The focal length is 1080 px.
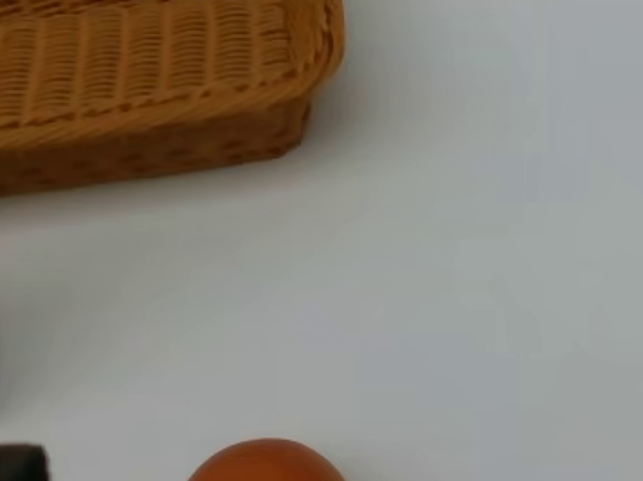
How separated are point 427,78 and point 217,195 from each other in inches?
5.20

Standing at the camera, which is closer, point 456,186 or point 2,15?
point 456,186

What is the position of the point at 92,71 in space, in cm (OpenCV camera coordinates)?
(-12.7, -9.4, 60.6)

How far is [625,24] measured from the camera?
1.917 ft

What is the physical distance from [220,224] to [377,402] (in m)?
0.13

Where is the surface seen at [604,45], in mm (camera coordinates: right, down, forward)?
(151, -104, 574)

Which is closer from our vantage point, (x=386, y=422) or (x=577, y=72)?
(x=386, y=422)

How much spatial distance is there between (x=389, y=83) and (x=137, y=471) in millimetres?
250

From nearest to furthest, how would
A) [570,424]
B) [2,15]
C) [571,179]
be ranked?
[570,424], [571,179], [2,15]

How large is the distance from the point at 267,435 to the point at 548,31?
28.3cm

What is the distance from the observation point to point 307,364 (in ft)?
1.52

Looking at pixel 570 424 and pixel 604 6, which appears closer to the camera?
pixel 570 424

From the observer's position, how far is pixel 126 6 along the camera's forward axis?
0.64 m

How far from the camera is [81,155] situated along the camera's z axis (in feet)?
1.73

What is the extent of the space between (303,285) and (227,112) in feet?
0.28

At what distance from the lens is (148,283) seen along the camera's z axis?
50.9 cm

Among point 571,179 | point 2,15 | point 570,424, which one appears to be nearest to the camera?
point 570,424

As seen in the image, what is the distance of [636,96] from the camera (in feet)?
1.79

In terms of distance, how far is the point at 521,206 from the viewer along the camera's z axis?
505mm

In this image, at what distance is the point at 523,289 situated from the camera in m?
0.47

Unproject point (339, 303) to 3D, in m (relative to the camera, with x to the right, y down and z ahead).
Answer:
(0.008, 0.028, 0.483)

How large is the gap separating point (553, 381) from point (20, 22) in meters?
0.39

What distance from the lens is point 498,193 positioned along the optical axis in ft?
1.68
